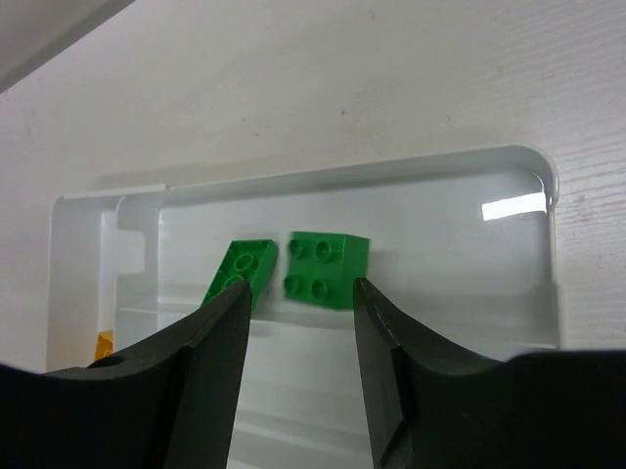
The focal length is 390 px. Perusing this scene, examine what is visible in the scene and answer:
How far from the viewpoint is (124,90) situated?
334 mm

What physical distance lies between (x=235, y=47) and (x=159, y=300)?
19.5 cm

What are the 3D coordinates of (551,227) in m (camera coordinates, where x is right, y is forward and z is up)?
(0.105, 0.170, 0.005)

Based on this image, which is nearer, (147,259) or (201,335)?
(201,335)

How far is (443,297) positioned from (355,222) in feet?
0.206

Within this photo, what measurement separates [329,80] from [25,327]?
1.296 feet

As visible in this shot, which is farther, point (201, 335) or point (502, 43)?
point (502, 43)

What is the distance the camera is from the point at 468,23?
7.81 inches

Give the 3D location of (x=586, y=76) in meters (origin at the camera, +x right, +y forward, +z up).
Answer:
(0.123, 0.173, 0.073)

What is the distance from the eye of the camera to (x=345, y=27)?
23.2 cm

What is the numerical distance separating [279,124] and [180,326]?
0.601 ft

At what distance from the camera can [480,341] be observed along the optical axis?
7.34 inches

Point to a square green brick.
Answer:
(328,270)

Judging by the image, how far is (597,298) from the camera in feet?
0.548

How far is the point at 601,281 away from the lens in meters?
0.167

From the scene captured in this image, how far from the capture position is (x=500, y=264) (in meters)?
0.184

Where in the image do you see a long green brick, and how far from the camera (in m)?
(243, 272), 0.231 m

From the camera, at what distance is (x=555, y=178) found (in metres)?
0.170

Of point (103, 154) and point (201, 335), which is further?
point (103, 154)
